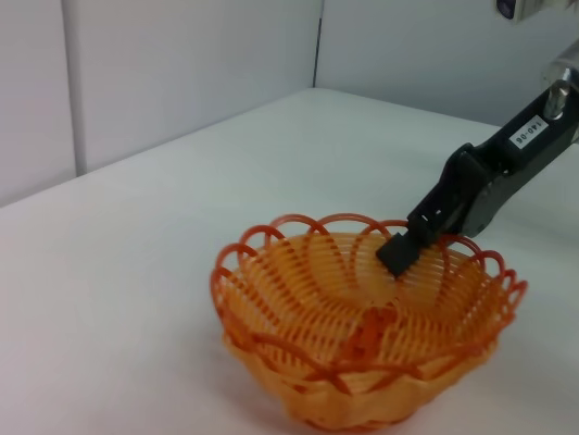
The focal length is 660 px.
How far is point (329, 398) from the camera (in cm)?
25.2
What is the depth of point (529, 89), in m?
0.761
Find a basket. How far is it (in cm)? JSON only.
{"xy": [355, 346], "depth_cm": 32.8}
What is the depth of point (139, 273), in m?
0.382
